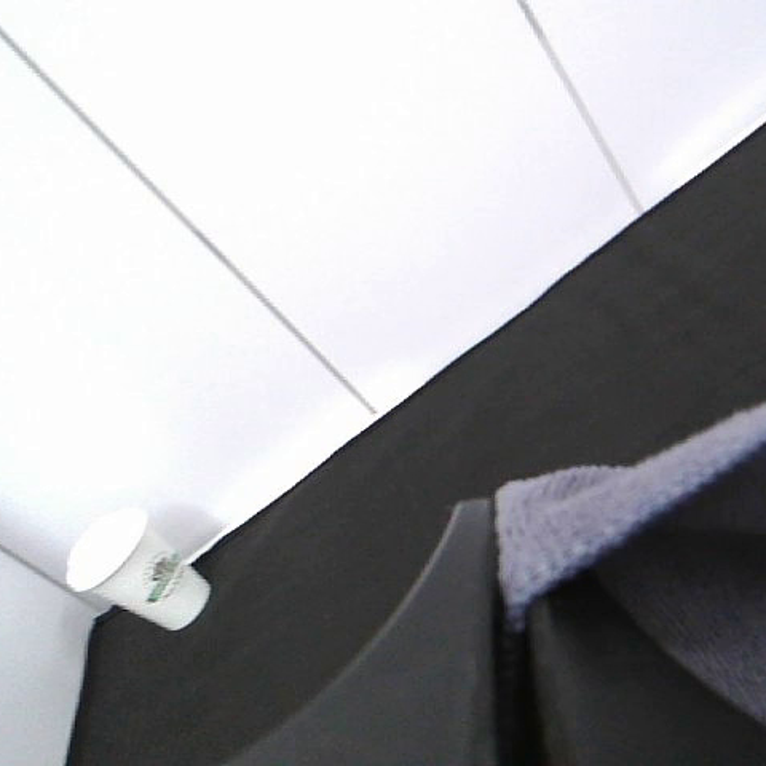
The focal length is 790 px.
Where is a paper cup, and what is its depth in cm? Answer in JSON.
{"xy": [122, 562], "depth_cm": 67.5}
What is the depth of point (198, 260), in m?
0.695
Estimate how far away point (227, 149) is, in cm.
66.1
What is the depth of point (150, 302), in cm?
69.8
